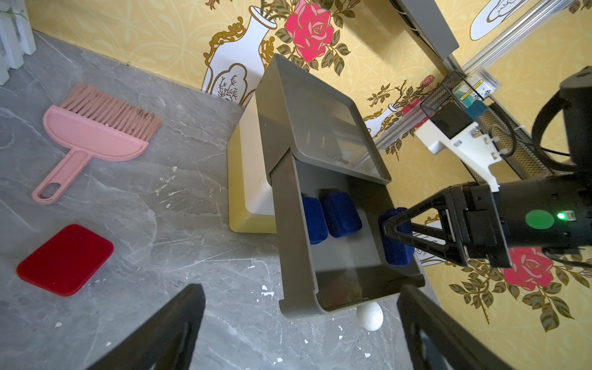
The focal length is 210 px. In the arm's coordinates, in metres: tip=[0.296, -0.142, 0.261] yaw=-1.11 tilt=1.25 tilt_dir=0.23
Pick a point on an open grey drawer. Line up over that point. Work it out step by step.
Open grey drawer: at (289, 244)
Going straight down, the gripper lands at: (178, 342)
Offset right in the image ~ 0.050 m
Offset up in the image ~ 0.069 m
Image right, in the arm's axes = (cos(yaw), sin(yaw)) = (cos(-1.11), sin(-1.11)) = (0.445, -0.896)
Image up, in the arm's axes = (-sin(yaw), cos(yaw)) = (0.896, 0.445)
Move = offset right * image right + offset up * image up = 0.050 * (0.445, -0.896) + 0.069 * (0.896, 0.445) = (0.084, -0.014) m
New position = tip + move = (0.296, -0.142) + (0.084, -0.014) = (0.380, -0.156) m
Distance to move = sqrt(0.084**2 + (-0.014)**2) = 0.085 m
Lined up to begin with (within 0.02 m)? 0.085 >= 0.02, so no
